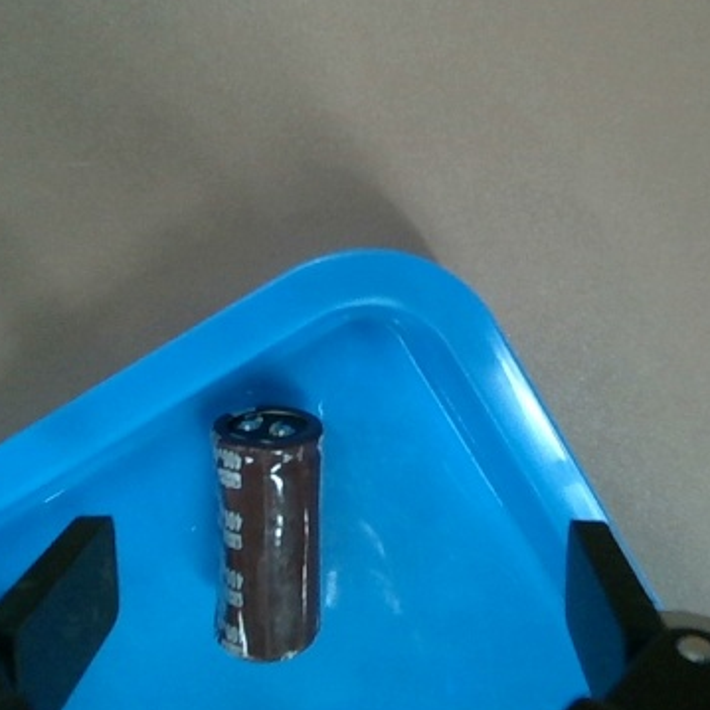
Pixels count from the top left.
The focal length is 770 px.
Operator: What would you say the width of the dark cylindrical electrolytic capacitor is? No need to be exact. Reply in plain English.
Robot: Roughly 24 millimetres.
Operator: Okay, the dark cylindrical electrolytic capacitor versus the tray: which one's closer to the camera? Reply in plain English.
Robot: That's the dark cylindrical electrolytic capacitor.
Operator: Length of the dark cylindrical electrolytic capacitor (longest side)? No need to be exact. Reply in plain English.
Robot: I'd say 65 millimetres.
